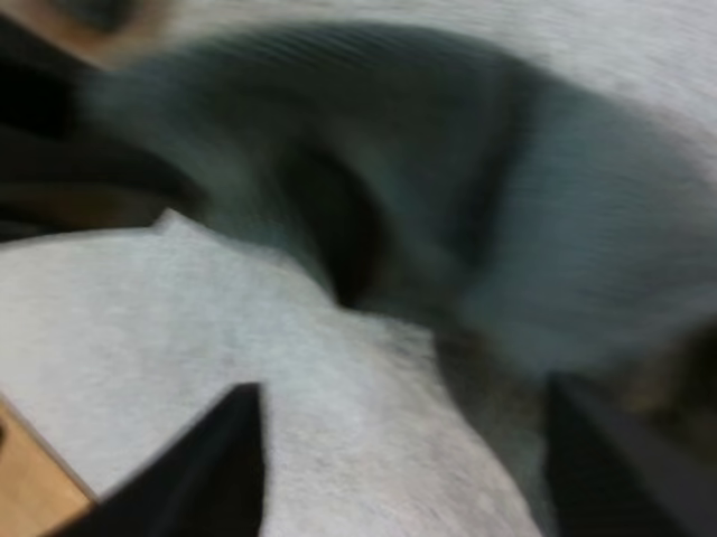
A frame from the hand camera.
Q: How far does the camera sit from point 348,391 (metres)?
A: Maybe 0.307 metres.
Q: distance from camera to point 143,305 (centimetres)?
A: Around 34.7 centimetres.
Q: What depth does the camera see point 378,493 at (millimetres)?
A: The camera is 300 millimetres from point 378,493.
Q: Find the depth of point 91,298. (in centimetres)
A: It's roughly 35.8 centimetres from the lens.
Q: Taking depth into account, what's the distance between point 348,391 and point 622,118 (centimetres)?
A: It's about 15.9 centimetres.
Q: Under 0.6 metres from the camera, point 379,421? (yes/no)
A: Yes
